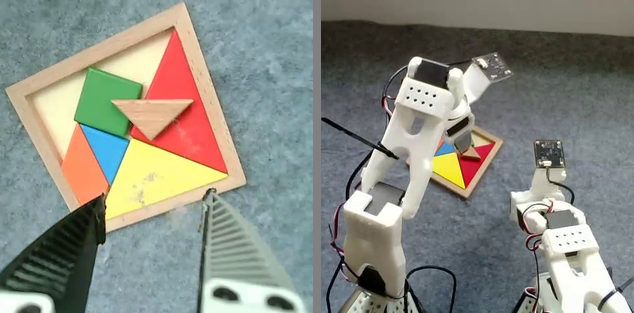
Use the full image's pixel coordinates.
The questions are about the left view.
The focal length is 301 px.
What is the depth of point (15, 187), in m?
0.225
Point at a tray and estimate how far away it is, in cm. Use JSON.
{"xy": [205, 93], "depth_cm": 18.2}
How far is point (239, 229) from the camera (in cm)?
10.1
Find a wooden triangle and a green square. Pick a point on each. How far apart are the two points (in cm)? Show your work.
Wooden triangle: pixel (152, 115), depth ~ 18.0 cm
Green square: pixel (108, 100), depth ~ 18.8 cm
Gap in the image plane ~ 2.9 cm
Depth gap = 18.8 - 18.0 = 0.8 cm
Distance = sqrt(gap in the image plane**2 + depth gap**2) = sqrt(2.9**2 + 0.8**2) = 3.0 cm
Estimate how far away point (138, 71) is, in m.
0.188
